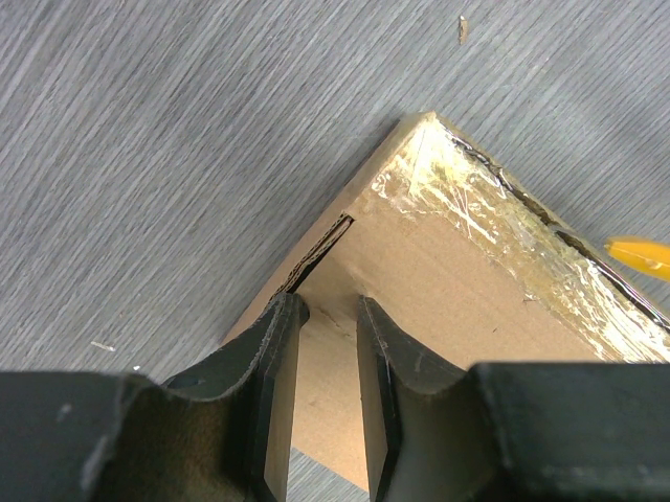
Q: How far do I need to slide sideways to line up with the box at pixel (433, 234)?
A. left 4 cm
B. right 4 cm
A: B
